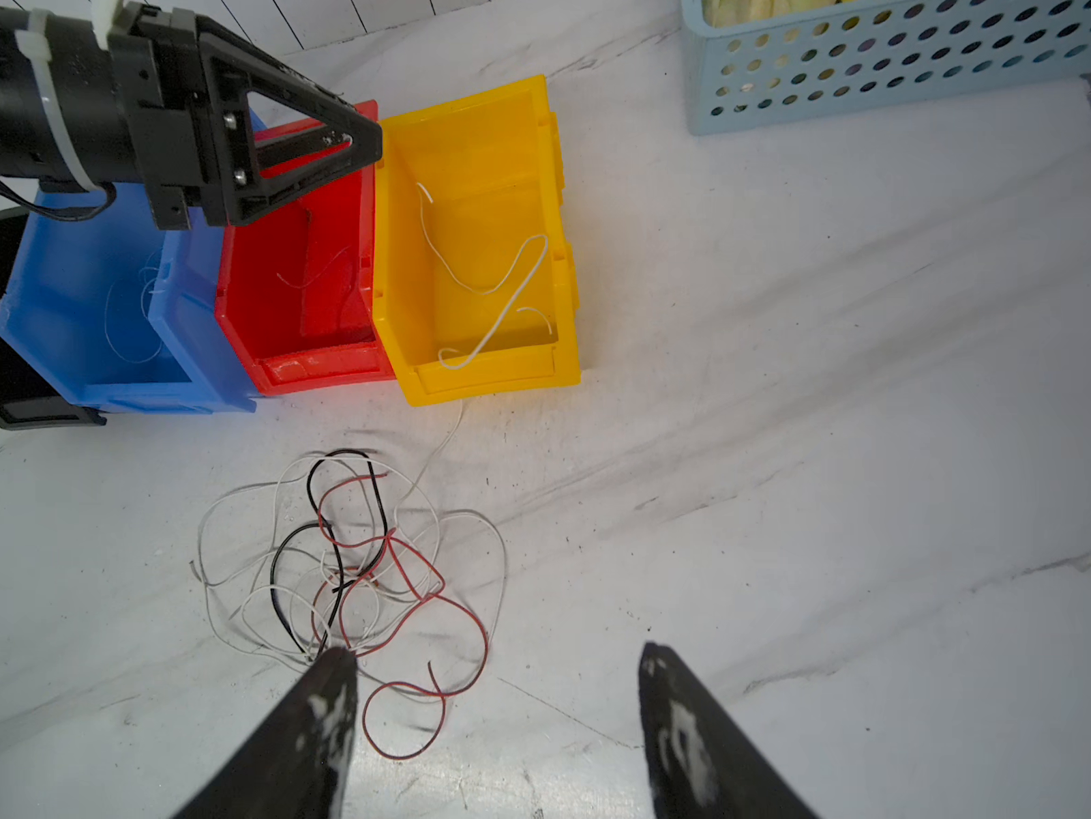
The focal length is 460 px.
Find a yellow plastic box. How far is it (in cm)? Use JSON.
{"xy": [476, 149], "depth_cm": 32.9}
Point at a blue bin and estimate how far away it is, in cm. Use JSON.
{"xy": [108, 302], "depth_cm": 38.5}
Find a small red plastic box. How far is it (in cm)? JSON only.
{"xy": [299, 260], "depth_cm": 39.8}
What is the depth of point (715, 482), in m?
0.29
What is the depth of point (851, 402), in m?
0.28
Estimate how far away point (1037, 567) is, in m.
0.24
